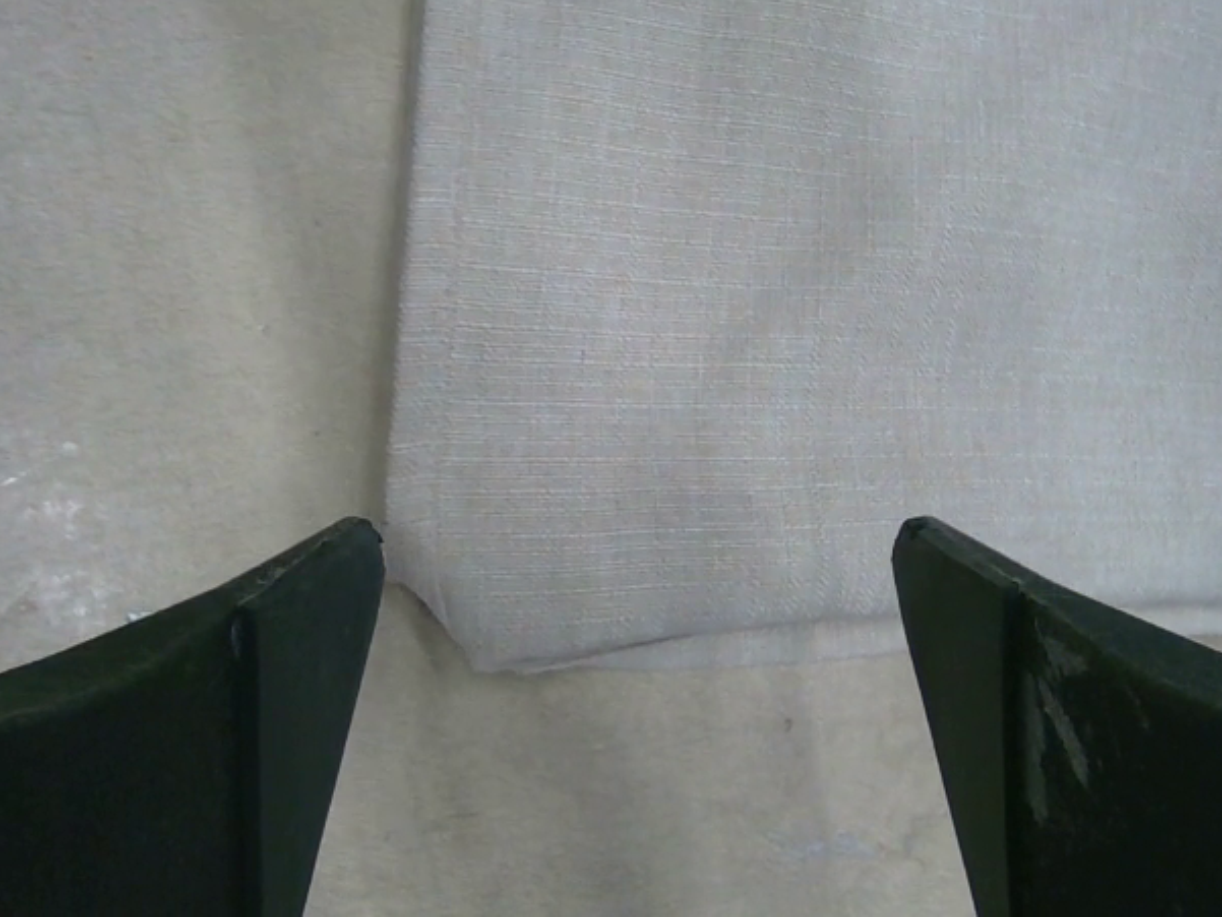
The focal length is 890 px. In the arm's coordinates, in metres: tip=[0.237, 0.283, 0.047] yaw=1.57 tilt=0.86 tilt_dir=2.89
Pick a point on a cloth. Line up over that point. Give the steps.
Cloth: at (920, 226)
Going straight down, the gripper lands at: (590, 503)
Gap right in the image ≈ 0.077 m
Gap up in the image ≈ 0.061 m
Image right, in the arm's axes = (cos(yaw), sin(yaw)) = (cos(1.57), sin(1.57)) = (0.001, 1.000)
Image up, in the arm's axes = (-sin(yaw), cos(yaw)) = (-1.000, 0.001)
Move = gap right × image right + gap up × image up = 0.077 × (0.001, 1.000) + 0.061 × (-1.000, 0.001) = (-0.061, 0.077) m
Goal = tip + move = (0.237, 0.283) + (-0.061, 0.077) = (0.176, 0.360) m
Distance to move = √((-0.061)² + 0.077²) = 0.098 m
Already lined up (within 0.02 m)? 0.098 ≥ 0.02, so no
